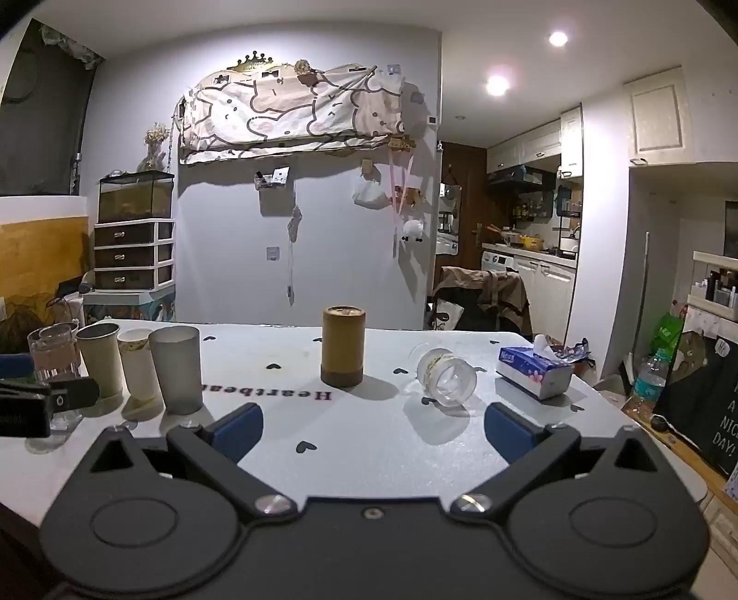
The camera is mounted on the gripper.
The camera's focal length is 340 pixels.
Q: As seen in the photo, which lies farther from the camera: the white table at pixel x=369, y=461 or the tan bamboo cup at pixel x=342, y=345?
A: the tan bamboo cup
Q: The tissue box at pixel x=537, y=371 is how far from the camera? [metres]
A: 0.50 meters
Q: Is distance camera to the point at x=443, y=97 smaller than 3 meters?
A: yep
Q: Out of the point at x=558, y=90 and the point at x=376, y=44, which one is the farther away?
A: the point at x=558, y=90
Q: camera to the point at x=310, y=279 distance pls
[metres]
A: 1.38 meters
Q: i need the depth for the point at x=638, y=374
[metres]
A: 1.43 meters
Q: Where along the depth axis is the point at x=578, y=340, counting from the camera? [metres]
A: 1.81 meters
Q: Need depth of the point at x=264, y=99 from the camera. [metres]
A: 1.14 meters
